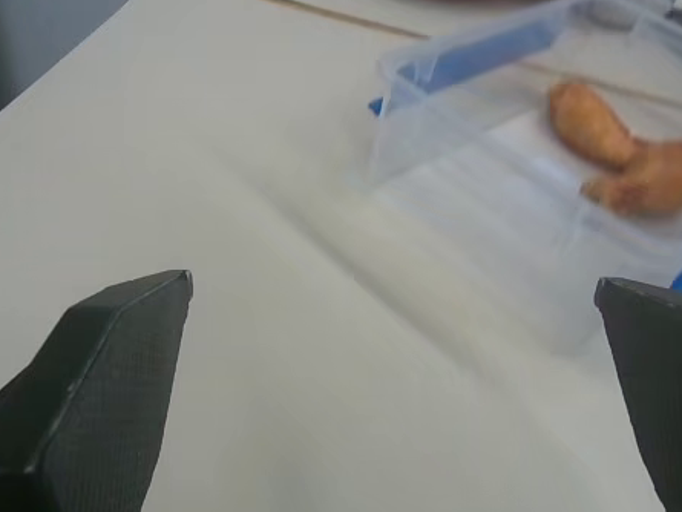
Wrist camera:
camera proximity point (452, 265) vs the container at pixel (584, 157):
point (452, 265)
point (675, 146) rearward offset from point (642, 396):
20.5 centimeters
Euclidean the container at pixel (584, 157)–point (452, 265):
12.5 centimeters
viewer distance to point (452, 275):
22.5 centimeters
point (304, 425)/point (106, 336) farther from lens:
point (304, 425)
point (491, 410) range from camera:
18.4 centimeters
